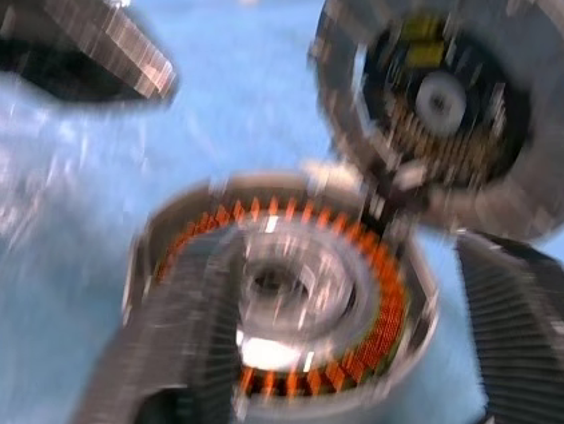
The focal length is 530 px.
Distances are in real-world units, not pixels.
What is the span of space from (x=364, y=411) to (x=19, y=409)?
0.319 ft

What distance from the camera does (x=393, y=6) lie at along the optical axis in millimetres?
134

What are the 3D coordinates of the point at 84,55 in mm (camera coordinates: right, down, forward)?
(-43, -34, 115)

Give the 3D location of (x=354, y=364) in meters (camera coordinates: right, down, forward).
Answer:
(0.020, 0.041, 0.142)

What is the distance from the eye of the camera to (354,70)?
157 mm

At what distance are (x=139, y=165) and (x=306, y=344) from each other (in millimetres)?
140

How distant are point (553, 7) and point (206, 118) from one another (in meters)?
0.209

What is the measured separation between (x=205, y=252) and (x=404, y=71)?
0.282 feet

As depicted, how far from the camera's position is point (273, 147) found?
270mm

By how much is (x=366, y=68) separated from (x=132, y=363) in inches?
4.55

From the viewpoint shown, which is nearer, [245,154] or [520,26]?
[520,26]

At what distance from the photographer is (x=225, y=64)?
341 mm

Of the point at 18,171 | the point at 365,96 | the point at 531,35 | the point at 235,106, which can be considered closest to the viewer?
the point at 531,35

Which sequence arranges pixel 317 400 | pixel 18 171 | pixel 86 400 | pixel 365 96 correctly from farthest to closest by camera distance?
pixel 18 171 > pixel 365 96 > pixel 317 400 > pixel 86 400

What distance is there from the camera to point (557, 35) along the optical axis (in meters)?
0.106

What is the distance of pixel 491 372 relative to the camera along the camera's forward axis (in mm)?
85

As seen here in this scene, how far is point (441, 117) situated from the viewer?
0.476ft

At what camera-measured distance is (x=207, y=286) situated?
0.078 m

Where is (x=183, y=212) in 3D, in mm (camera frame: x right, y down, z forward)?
(-33, 0, 179)

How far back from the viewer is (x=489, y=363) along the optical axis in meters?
0.085

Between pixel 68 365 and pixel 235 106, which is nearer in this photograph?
pixel 68 365

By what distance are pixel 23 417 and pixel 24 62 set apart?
98 millimetres
